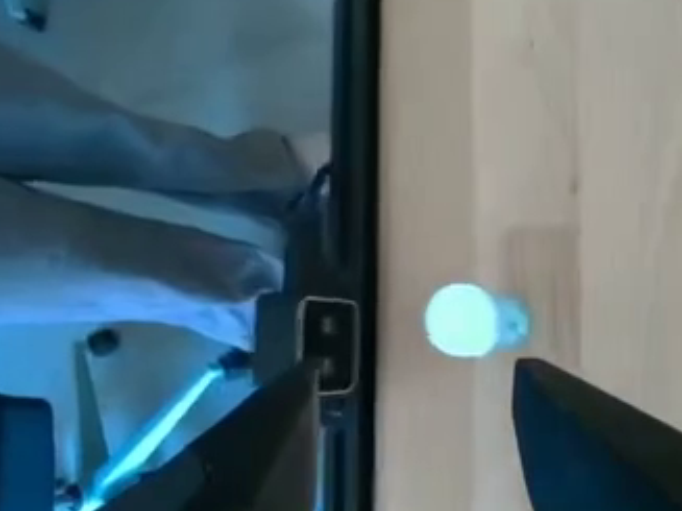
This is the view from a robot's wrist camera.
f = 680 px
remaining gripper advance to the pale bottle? 12.8 centimetres
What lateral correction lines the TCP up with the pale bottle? right: 2.9 centimetres
